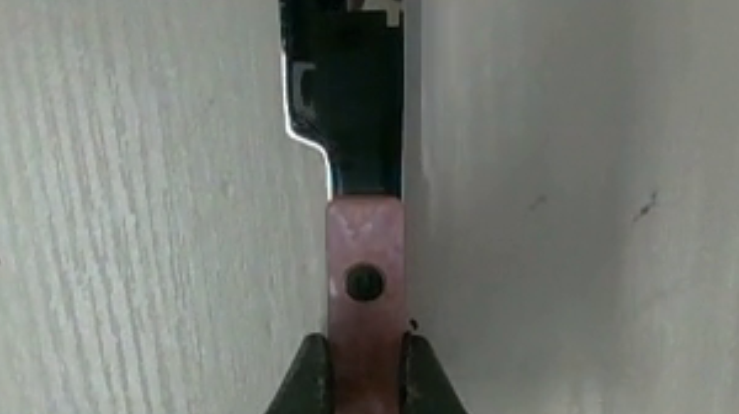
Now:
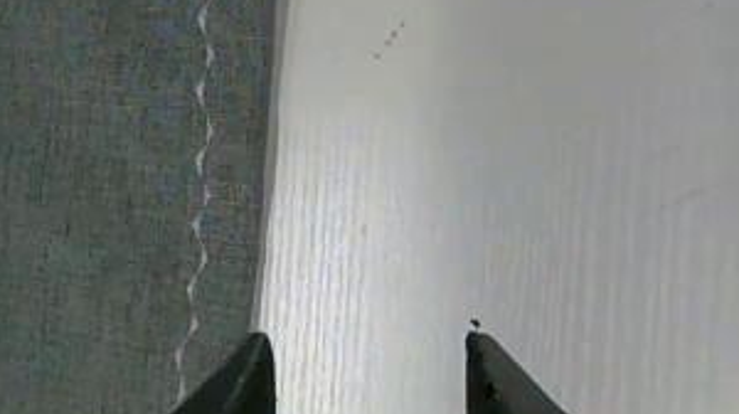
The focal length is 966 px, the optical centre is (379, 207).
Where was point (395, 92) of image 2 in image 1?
[14, 369]
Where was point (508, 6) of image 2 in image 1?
[190, 209]
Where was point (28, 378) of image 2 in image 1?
out of view
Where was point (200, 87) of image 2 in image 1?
out of view
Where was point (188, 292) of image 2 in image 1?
out of view
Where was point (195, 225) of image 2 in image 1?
out of view
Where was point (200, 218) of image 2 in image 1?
out of view
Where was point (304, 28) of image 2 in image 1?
out of view
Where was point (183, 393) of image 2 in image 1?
out of view
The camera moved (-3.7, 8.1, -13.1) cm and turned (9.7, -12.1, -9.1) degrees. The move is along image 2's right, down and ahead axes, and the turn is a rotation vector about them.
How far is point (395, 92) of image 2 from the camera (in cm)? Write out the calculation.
Match in image 1: (14, 369)
Lens distortion: small
Without the rotation = (14, 369) rotated by (-9.7, 12.1, 9.1) degrees = (190, 485)
Shift in y = 485 - 92 = 393 px
Pixels from centre = 485 - 207 = 278 px
Depth = (focal length * move down - pixels from centre * move ahead) / shift = (966 * 8.1 - 278 * (-13.1)) / 393 = (7824.6 - (-3641.8)) / 393 = 11466.4 / 393 = 29.2 cm
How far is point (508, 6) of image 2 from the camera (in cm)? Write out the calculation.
Match in image 1: (190, 209)
Lens distortion: small
Without the rotation = (190, 209) rotated by (-9.7, 12.1, 9.1) degrees = (384, 359)
Shift in y = 359 - 6 = 353 px
Pixels from centre = 359 - 207 = 152 px
Depth = (focal length * move down - pixels from centre * move ahead) / shift = (966 * 8.1 - 152 * (-13.1)) / 353 = (7824.6 - (-1991.2)) / 353 = 9815.8 / 353 = 27.8 cm
